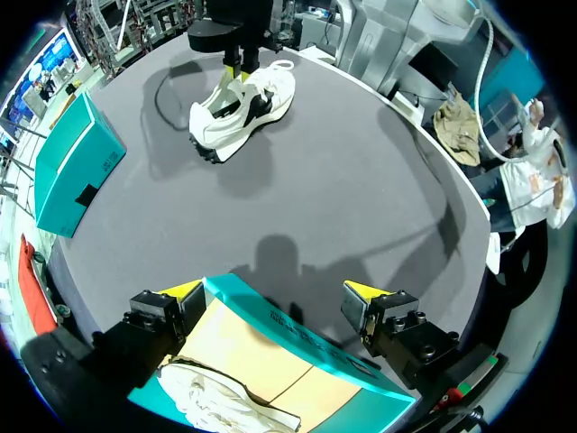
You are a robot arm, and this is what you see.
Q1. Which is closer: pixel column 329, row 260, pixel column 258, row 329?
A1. Pixel column 258, row 329.

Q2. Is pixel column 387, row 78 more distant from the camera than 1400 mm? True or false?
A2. False.

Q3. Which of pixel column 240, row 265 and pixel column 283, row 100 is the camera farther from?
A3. Pixel column 283, row 100.

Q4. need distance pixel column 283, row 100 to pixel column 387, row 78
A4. Roughly 665 mm.

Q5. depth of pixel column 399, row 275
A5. Roughly 320 mm.

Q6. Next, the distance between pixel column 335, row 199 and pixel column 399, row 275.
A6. Roughly 205 mm.

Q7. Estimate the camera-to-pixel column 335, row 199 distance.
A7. Roughly 348 mm.

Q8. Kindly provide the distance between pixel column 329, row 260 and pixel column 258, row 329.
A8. Roughly 195 mm.

